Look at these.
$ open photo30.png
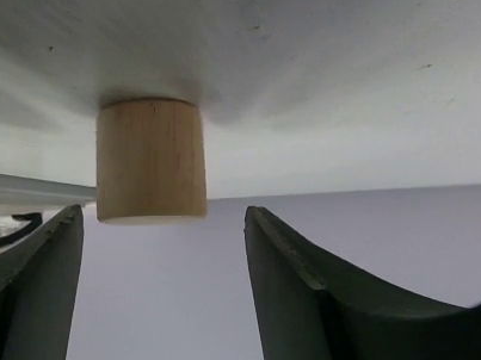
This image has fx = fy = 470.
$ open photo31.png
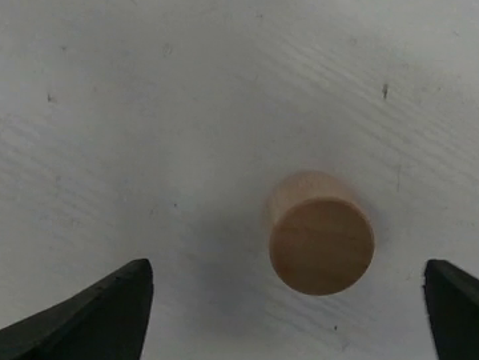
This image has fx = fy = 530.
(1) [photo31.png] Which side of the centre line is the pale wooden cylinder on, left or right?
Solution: Right
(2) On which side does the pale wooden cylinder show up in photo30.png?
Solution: Left
